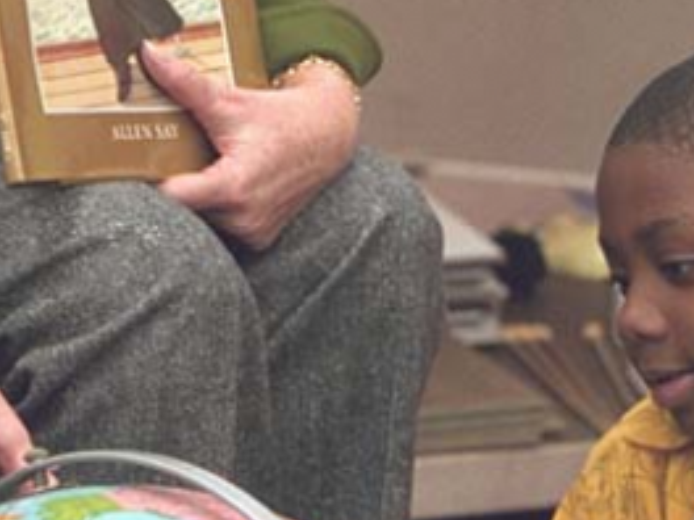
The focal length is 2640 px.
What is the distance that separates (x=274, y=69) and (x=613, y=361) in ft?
4.32

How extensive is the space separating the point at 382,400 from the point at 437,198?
234 centimetres

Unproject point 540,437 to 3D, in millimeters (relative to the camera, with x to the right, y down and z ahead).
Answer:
(216, 198, 2964)

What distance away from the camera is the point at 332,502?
6.32 ft

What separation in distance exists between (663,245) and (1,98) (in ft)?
1.48

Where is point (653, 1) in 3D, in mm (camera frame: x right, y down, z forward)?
(506, -428, 4357)

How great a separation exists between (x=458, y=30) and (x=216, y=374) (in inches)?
107

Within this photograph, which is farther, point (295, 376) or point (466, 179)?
point (466, 179)

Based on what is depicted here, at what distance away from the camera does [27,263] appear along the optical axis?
173 cm

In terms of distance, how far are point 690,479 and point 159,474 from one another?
410 mm

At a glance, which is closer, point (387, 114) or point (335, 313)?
point (335, 313)

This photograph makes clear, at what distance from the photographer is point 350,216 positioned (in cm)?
188

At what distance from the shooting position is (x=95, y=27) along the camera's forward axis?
1835mm

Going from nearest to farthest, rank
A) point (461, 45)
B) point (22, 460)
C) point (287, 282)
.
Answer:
point (22, 460)
point (287, 282)
point (461, 45)

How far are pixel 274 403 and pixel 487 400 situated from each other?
1.09 meters

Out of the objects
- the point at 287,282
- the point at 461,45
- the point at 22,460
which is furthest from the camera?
the point at 461,45

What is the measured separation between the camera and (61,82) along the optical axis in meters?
1.80

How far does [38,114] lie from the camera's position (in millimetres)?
1779

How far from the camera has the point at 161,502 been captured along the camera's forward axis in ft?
4.73

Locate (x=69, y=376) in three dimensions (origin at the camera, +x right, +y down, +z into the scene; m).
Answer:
(-0.18, 0.07, 1.70)

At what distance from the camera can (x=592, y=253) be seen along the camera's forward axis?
3.66 meters

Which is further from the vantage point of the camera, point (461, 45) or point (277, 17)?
point (461, 45)

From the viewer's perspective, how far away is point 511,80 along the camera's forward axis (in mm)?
4423
